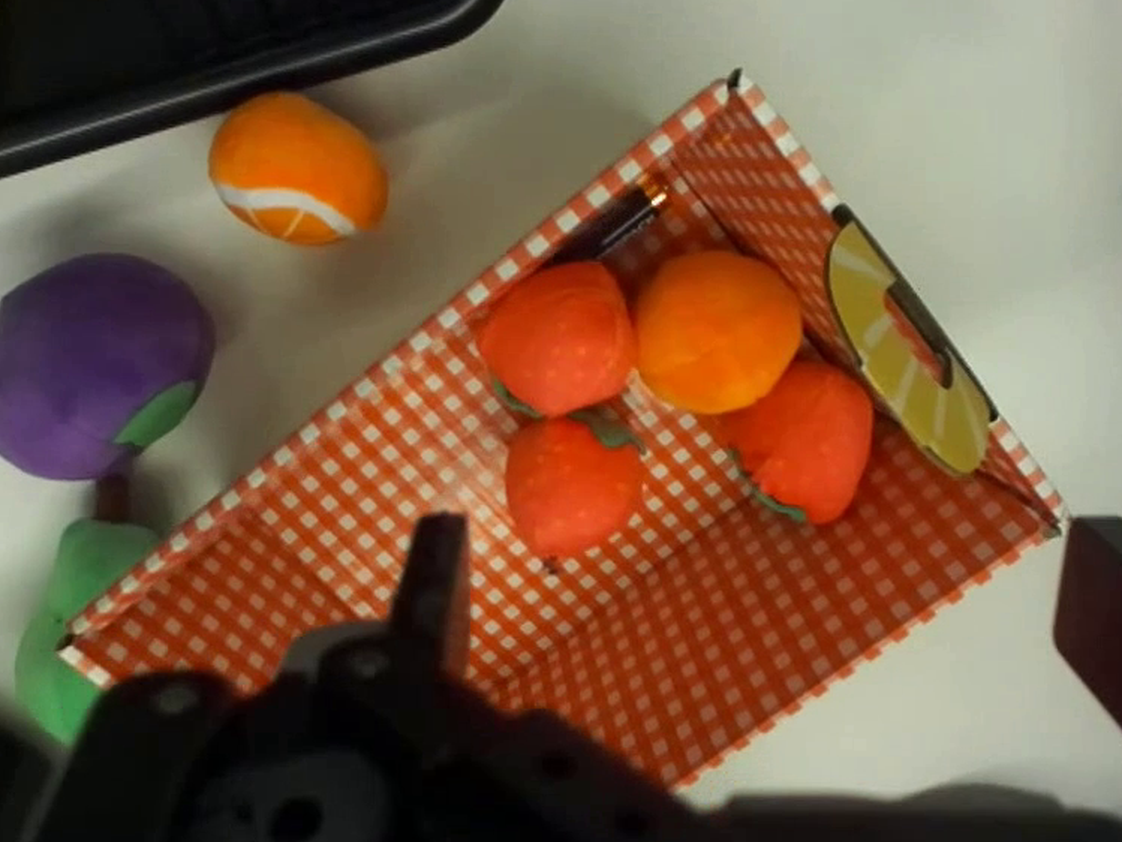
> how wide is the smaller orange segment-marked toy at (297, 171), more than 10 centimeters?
No.
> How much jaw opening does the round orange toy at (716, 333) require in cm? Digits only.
5.5
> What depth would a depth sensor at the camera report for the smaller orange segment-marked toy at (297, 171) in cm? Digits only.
33.8
